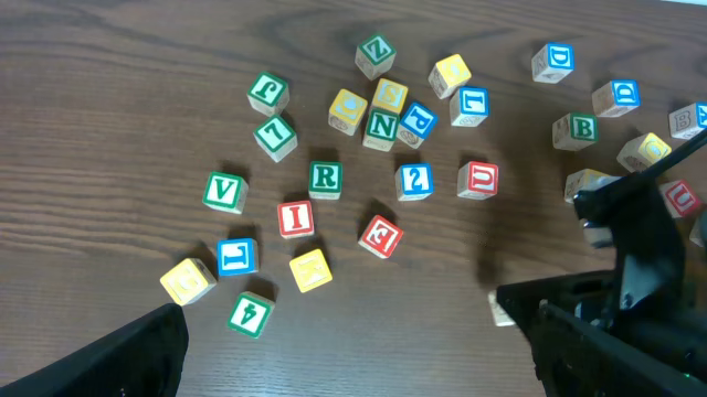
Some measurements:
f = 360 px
Input: is the yellow block at (307,265) thinner than 40 mm across
Output: Yes
Input: Depth to the yellow block at (307,265), please. Reply in plain English.
Output: It's 317 mm away.
